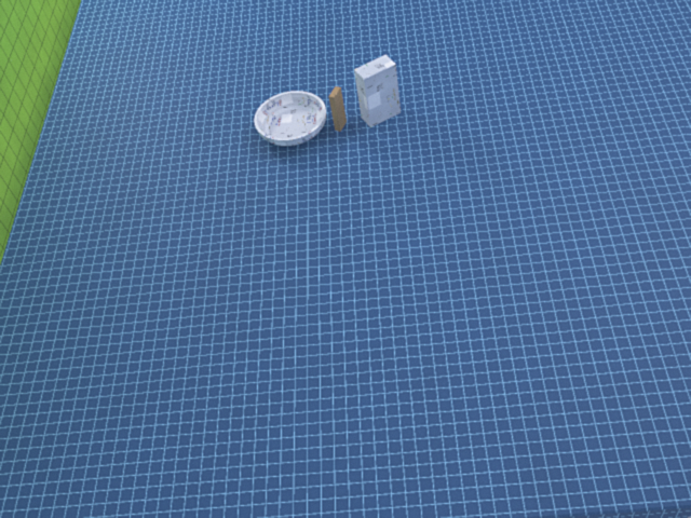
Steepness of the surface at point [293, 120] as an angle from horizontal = 0°
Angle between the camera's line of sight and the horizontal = 51°
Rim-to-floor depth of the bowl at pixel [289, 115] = 2.0 centimetres
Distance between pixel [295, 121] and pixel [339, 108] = 7.5 centimetres
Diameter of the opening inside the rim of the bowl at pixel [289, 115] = 9.3 centimetres
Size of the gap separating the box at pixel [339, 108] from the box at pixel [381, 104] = 2.1 centimetres
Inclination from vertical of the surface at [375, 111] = 0°
